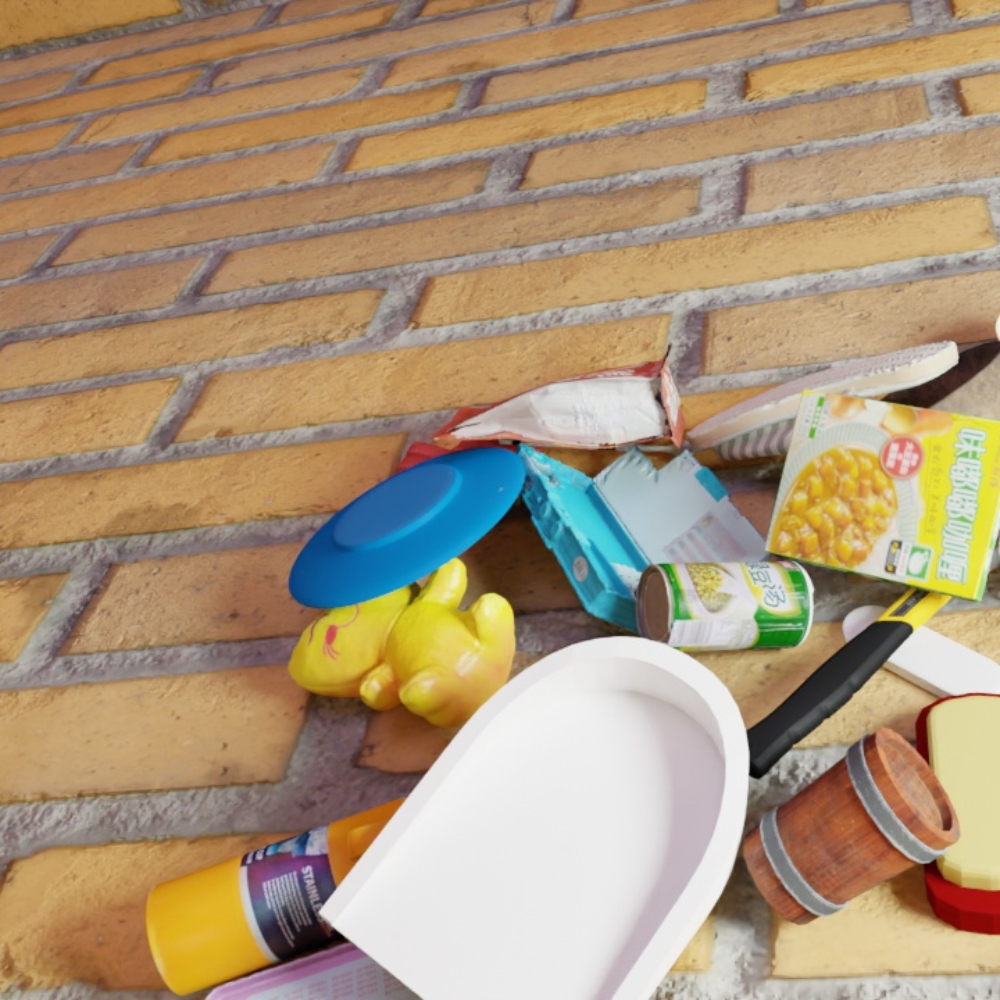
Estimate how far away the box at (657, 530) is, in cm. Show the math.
Edge pixels: (540, 538), (764, 538)
Real span parallel to the image plane ≈ 18.9 cm
Span in pixels = 764 - 540 = 224 px
Focal length ≈ 1270 px
Depth = focal length × real span / span in pixels = 1270 × 18.9 / 224 = 107.2 cm
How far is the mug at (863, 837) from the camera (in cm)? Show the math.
Edge pixels: (767, 901), (933, 771)
Real span parallel to the image plane ≈ 13.2 cm
Span in pixels = √((933 - 767)² + (901 - 771)²) = 211 px
Depth = focal length × real span / span in pixels = 1270 × 13.2 / 211 = 79.5 cm
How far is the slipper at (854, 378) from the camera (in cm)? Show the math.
Edge pixels: (694, 451), (947, 342)
Real span parallel to the image plane ≈ 24.1 cm
Span in pixels = √((947 - 694)² + (451 - 342)²) = 275 px
Depth = focal length × real span / span in pixels = 1270 × 24.1 / 275 = 111.3 cm
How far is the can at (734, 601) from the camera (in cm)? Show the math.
Edge pixels: (635, 609), (813, 603)
Real span parallel to the image plane ≈ 13.4 cm
Span in pixels = √((813 - 635)² + (609 - 603)²) = 178 px
Depth = focal length × real span / span in pixels = 1270 × 13.4 / 178 = 95.6 cm
